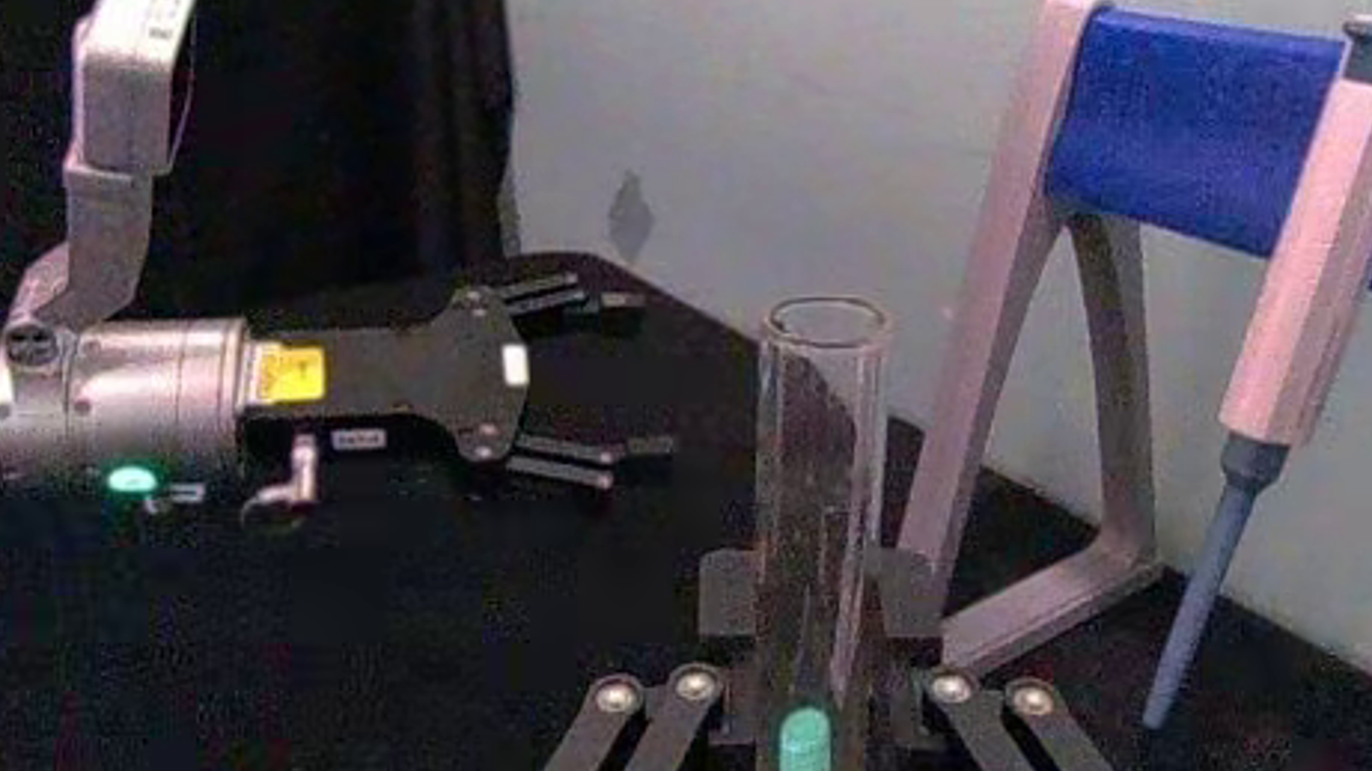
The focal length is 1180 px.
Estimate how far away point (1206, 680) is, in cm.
47.3
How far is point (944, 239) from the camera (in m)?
0.647
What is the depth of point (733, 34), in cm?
76.6
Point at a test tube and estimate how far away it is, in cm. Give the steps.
Pixel: (822, 346)
Opposite edges: (758, 558), (871, 563)
Size in pixels = sqrt((871 - 758)^2 + (563 - 558)^2) = 113 px
Real size ≈ 1.4 cm
Distance from the camera = focal length * real size / size in pixels = 1180 * 1.4 / 113 = 14.6 cm
